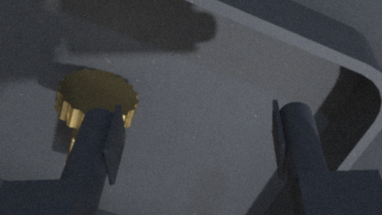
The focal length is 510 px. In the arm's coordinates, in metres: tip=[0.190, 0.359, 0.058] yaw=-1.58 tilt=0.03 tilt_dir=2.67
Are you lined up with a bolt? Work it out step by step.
Bolt: pixel (93, 95)
Going straight down, the gripper lands at: (204, 27)
Offset right in the picture ≈ -0.053 m
Offset up in the picture ≈ -0.022 m
Picture right, in the arm's axes = (cos(yaw), sin(yaw)) = (cos(-1.58), sin(-1.58)) = (-0.009, -1.000)
Picture up, in the arm's axes = (-sin(yaw), cos(yaw)) = (1.000, -0.009)
Move = offset right × picture right + offset up × picture up = -0.053 × (-0.009, -1.000) + (-0.022) × (1.000, -0.009) = (-0.022, 0.053) m
New position = tip + move = (0.190, 0.359) + (-0.022, 0.053) = (0.168, 0.412) m
Distance to move = √((-0.022)² + 0.053²) = 0.057 m
Lined up (within 0.02 m)? 0.057 ≥ 0.02, so no
